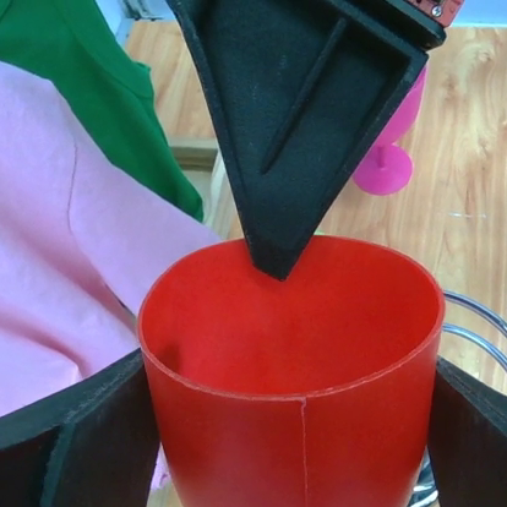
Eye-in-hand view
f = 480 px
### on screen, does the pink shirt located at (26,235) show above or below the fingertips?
Above

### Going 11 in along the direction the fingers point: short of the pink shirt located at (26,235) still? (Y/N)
N

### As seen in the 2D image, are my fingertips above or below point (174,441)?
Above

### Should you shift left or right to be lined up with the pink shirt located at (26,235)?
Left

